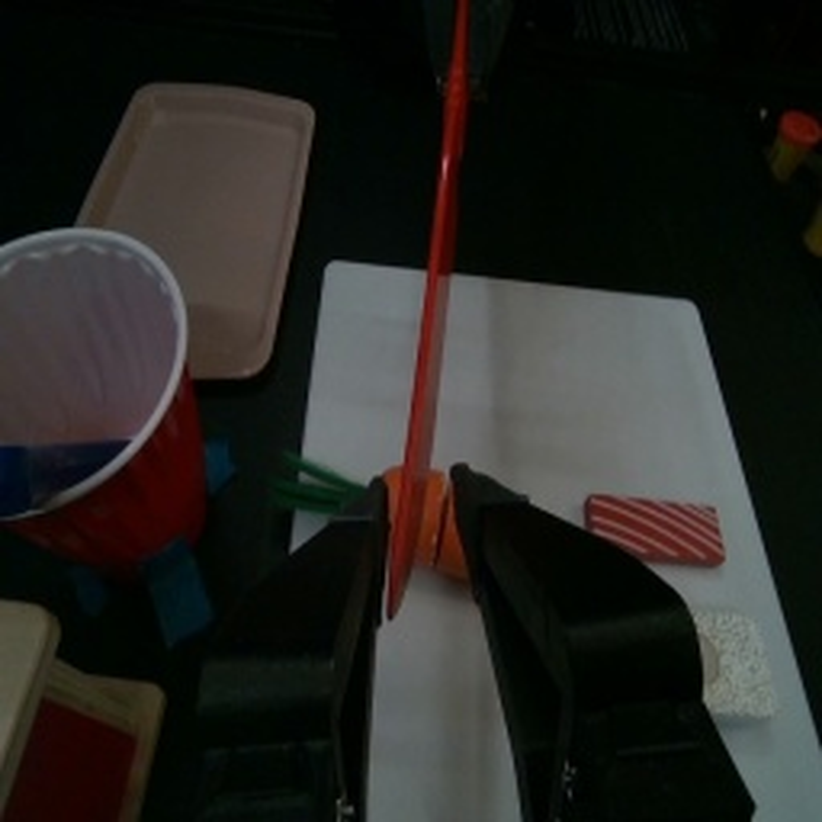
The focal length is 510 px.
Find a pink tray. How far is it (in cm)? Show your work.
Pixel: (213, 178)
Endpoints: (83, 207), (291, 246)
Size in pixels = √((291 − 83)² + (246 − 207)²) = 212 px
Actual size ≈ 15.9 cm
Distance from the camera = focal length × actual size / size in pixels = 510 × 15.9 / 212 = 38.2 cm
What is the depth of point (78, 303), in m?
0.245
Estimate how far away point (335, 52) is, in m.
0.512
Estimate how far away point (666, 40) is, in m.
0.573
